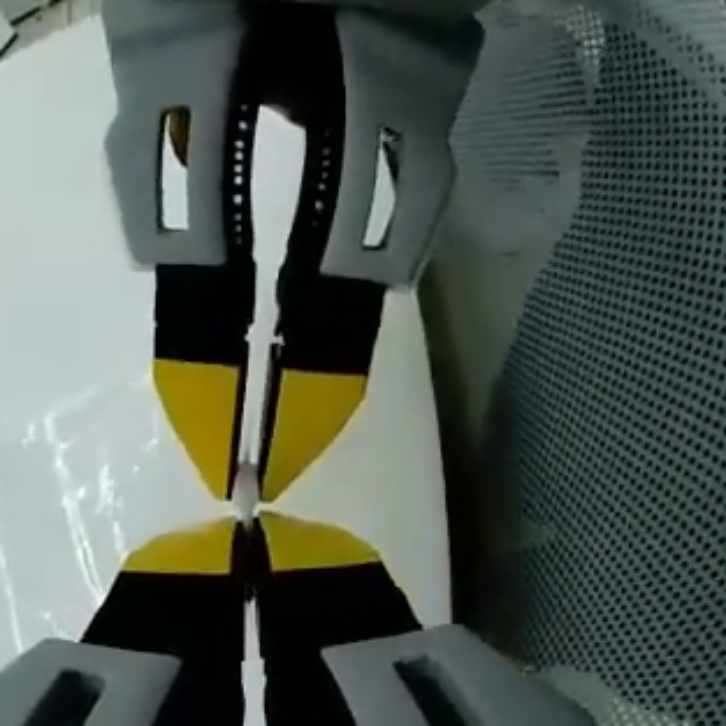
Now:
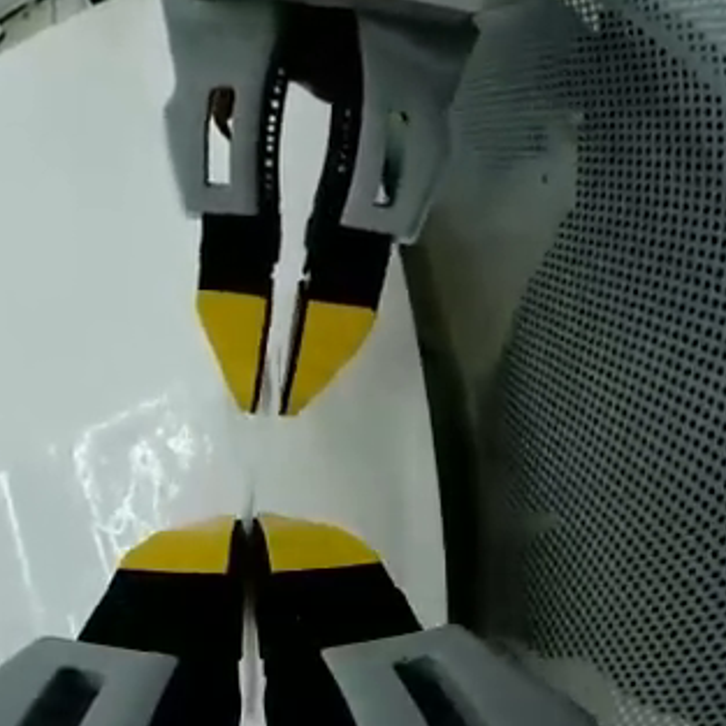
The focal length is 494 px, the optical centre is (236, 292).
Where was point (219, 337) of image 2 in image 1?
moved
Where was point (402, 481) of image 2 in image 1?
[406, 489]
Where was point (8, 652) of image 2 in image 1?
[3, 649]
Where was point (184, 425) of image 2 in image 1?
hidden
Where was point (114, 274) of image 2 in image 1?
[125, 278]
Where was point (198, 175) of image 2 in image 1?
moved
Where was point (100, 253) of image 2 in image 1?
[112, 256]
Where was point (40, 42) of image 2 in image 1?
[52, 44]
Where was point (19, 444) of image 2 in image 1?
[24, 441]
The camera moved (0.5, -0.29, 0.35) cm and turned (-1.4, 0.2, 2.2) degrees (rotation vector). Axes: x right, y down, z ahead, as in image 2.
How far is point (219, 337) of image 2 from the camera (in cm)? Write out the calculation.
Match in image 1: it moved, so can't triangulate
Depth by eye ≈ 16.0 cm
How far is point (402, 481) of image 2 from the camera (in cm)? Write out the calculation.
Match in image 1: (406, 489)
Lens distortion: too large to triangulate
Depth by eye ≈ 18.5 cm
